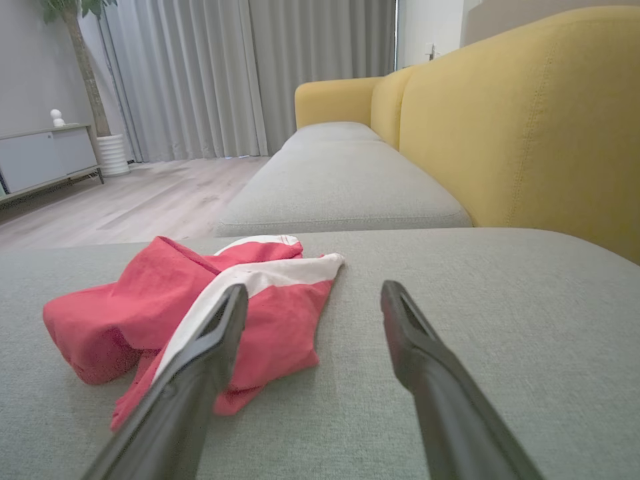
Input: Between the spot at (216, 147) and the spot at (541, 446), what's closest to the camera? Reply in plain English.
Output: Of the spot at (541, 446) and the spot at (216, 147), the one nearer the lens is the spot at (541, 446).
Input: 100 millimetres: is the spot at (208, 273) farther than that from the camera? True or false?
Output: True.
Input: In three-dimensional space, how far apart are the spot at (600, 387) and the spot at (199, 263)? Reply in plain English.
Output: The distance separating the spot at (600, 387) and the spot at (199, 263) is roughly 291 millimetres.
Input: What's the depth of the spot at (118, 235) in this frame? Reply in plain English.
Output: The estimated depth of the spot at (118, 235) from the camera is 1645 millimetres.
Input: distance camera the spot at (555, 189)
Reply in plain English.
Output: The distance between the camera and the spot at (555, 189) comes out to 594 millimetres.
